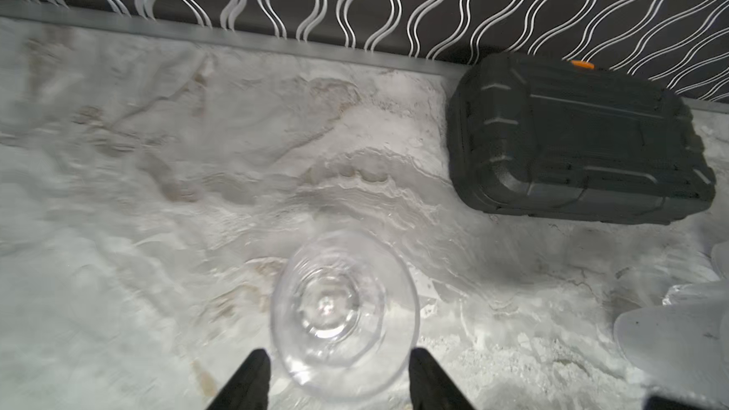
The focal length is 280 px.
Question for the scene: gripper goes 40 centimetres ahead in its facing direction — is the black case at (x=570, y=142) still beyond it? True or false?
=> False
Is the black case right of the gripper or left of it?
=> Confirmed: right.
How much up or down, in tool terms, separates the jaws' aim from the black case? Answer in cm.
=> Shift 2.5 centimetres up to line up.
